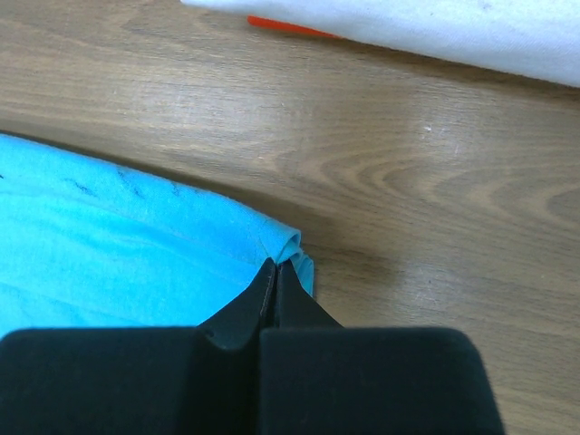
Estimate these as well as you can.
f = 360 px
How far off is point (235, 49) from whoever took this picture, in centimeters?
16.1 cm

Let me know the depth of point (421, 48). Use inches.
4.4 in

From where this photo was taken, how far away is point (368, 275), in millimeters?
171 mm

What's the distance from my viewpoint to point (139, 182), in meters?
0.173 m

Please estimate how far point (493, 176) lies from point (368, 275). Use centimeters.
7.0 cm

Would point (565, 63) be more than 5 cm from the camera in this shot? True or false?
true

